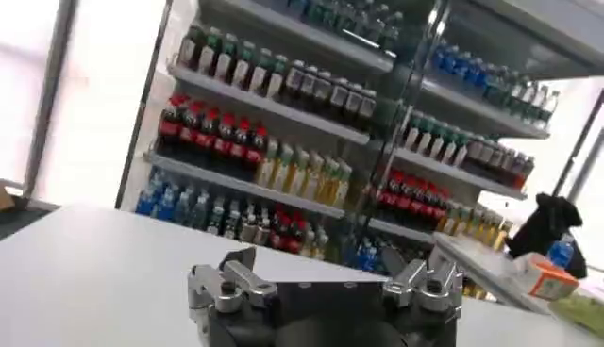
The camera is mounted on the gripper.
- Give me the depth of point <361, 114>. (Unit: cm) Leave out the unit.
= 142.4
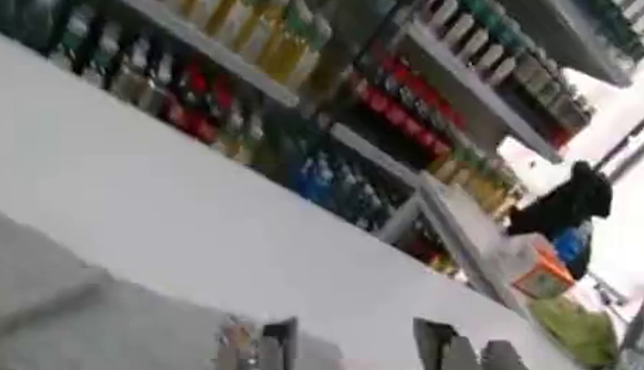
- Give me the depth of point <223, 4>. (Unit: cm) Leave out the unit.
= 118.5
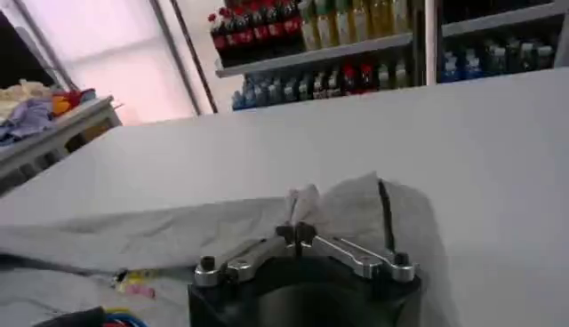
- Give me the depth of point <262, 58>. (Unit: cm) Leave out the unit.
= 134.6
